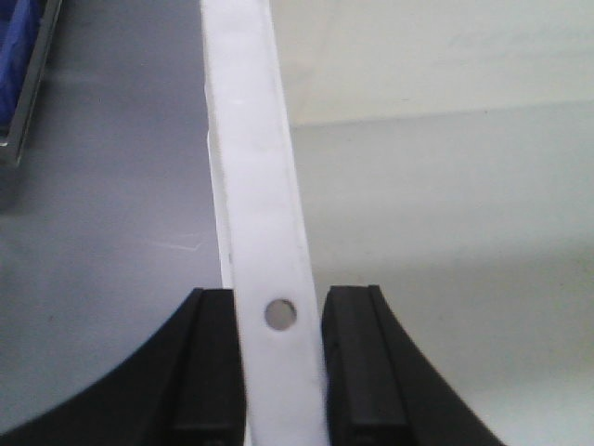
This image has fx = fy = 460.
Pixel (223, 392) lies at roughly 79 millimetres from the camera.
The difference in camera distance, pixel (376, 176) minus pixel (161, 430), is 392 millimetres.
From the viewpoint of this photo, pixel (376, 198) is 465 millimetres away.
From where the picture was taken, pixel (404, 275) is about 422 millimetres away.
The scene depth at pixel (129, 405) is 69 millimetres.
The camera sees pixel (378, 33) at a depth of 283 millimetres.
The segment joining pixel (223, 392) and pixel (376, 176) has a length of 398 millimetres.
